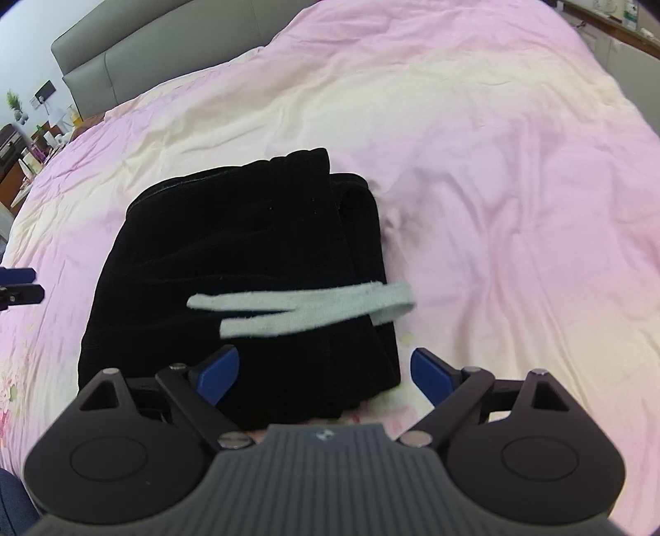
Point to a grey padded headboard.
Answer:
(123,62)

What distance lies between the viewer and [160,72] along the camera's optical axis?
0.752m

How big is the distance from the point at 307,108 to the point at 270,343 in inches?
14.46

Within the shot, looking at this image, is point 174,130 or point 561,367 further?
point 174,130

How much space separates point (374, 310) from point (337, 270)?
1.57 inches

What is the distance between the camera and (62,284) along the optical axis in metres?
0.375

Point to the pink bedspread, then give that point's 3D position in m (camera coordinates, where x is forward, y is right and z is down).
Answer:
[515,185], at (0.259, 0.188, -0.093)

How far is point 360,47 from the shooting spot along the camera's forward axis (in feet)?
1.404

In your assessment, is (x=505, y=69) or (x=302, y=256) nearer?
(x=302, y=256)

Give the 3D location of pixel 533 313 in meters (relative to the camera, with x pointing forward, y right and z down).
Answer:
(0.211, 0.169, 0.029)

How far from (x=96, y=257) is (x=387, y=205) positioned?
421 mm

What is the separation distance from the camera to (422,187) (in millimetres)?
282

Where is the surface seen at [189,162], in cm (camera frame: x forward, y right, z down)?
(41.3, -21.1, -17.7)

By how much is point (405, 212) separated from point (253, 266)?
0.148m

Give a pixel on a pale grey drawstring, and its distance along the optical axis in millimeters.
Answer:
(305, 307), 197 millimeters

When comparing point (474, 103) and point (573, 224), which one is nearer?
point (573, 224)

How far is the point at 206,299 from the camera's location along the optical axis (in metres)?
0.219

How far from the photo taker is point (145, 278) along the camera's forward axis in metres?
0.252

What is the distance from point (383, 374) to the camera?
18.5 centimetres

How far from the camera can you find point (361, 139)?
34.6cm
